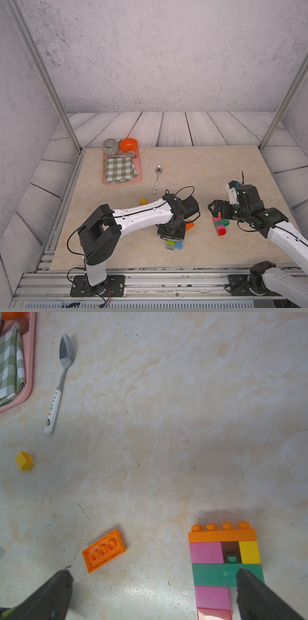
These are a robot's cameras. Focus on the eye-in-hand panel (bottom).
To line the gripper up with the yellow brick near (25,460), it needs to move 246mm left.
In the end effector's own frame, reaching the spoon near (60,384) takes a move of 184mm left, 86mm up and 308mm forward.
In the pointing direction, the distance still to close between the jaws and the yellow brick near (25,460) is 240mm.
